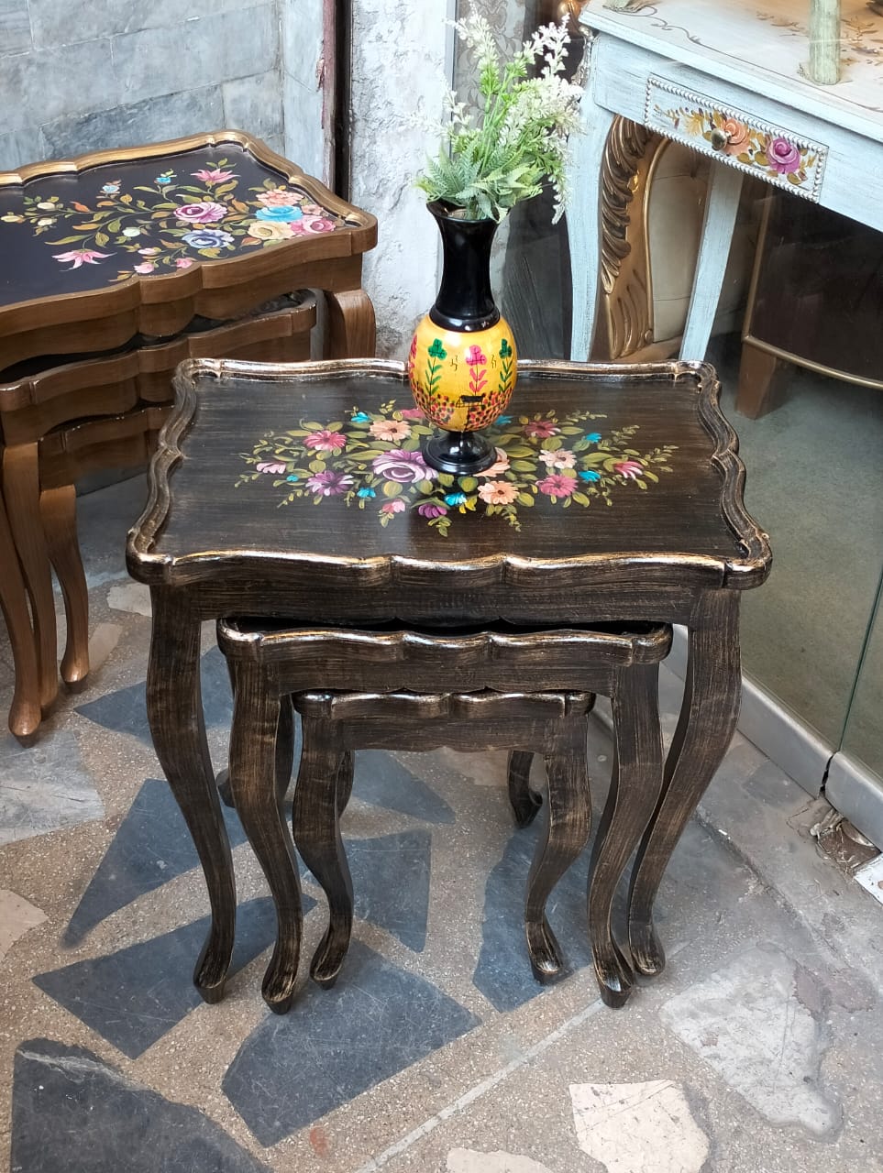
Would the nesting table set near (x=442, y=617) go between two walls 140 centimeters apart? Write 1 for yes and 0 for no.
1
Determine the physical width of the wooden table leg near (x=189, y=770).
About 4 centimeters
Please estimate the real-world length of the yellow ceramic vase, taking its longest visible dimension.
About 24 centimeters
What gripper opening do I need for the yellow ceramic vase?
About 10 centimeters
